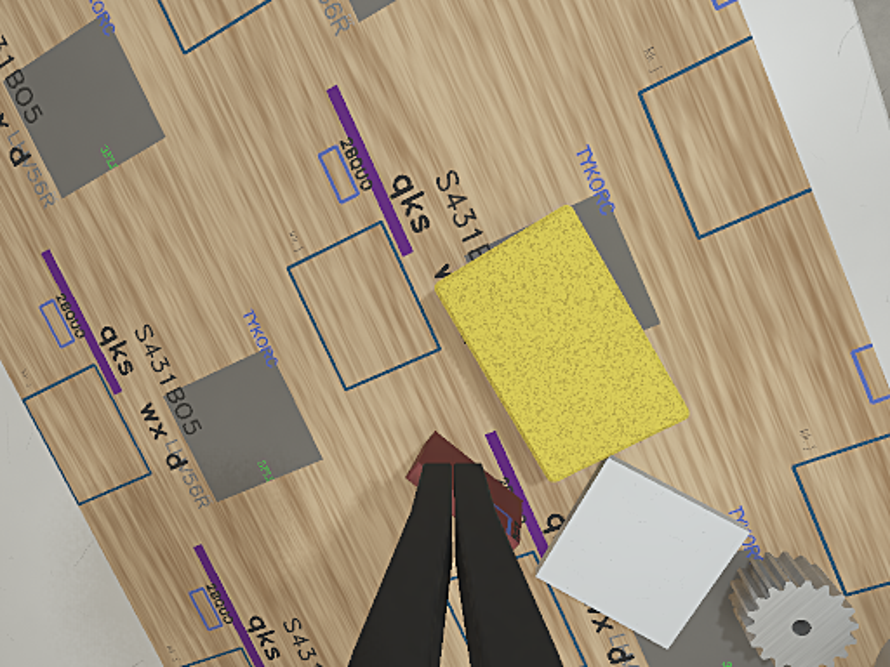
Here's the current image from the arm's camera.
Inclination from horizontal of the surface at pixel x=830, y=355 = 0°
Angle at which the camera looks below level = 77°
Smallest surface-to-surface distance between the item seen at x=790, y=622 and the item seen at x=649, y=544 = 0.9 centimetres
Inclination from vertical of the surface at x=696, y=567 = 90°
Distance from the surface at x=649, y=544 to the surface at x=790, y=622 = 5.9 centimetres
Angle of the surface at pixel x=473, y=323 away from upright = 90°
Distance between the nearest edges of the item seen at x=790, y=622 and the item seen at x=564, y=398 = 8.0 centimetres
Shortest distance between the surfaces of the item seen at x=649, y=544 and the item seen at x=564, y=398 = 0.8 centimetres
